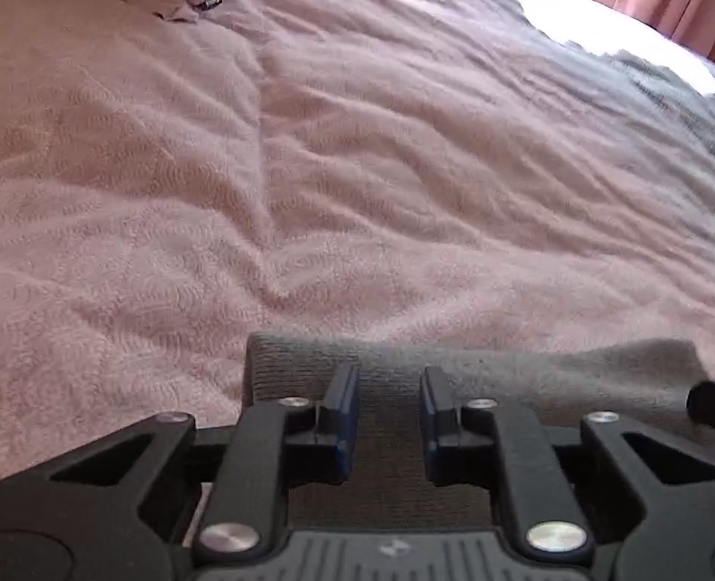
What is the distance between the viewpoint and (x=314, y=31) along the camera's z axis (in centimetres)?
54.8

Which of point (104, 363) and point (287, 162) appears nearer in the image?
point (104, 363)

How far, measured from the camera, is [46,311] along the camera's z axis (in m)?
0.201

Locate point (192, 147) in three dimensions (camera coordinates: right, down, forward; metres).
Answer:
(-0.104, -0.087, 0.328)

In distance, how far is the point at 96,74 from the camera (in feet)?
1.124

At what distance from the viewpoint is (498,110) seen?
1.567 feet

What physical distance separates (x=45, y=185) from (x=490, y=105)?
38.3 cm

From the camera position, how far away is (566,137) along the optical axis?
0.541 meters

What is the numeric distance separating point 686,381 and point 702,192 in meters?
0.441

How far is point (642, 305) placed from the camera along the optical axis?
1.153 ft

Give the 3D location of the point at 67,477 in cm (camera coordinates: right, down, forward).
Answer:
(-4.5, 3.0, 7.5)

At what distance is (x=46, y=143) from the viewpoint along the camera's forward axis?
29.4cm

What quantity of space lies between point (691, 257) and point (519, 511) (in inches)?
18.24

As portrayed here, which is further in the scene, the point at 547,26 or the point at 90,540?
the point at 547,26

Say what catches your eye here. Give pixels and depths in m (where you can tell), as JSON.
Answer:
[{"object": "folded grey garment", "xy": [560, 367]}, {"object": "pink bedspread", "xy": [186, 217], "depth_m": 0.293}]

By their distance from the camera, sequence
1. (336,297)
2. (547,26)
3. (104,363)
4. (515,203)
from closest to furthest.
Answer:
(104,363), (336,297), (515,203), (547,26)

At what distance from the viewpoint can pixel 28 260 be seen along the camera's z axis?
8.86 inches
